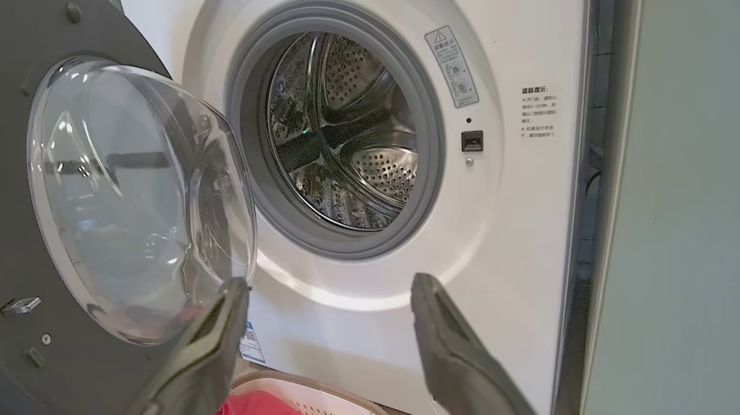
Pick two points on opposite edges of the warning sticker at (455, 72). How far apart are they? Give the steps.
Real span ≈ 8.2 cm
Edge pixels: (436, 30), (469, 104)
Apparent span = √((469 − 436)² + (104 − 30)²) = 81 px
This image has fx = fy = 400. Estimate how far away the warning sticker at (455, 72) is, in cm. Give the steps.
Depth = focal length × real span ÷ apparent span = 400 × 8.2 ÷ 81 = 40.5 cm
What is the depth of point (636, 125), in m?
0.346
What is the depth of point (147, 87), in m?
0.402
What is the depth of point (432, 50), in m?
0.414
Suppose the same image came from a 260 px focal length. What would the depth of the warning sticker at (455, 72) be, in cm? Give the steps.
Depth = focal length × real span ÷ apparent span = 260 × 8.2 ÷ 81 = 26.3 cm
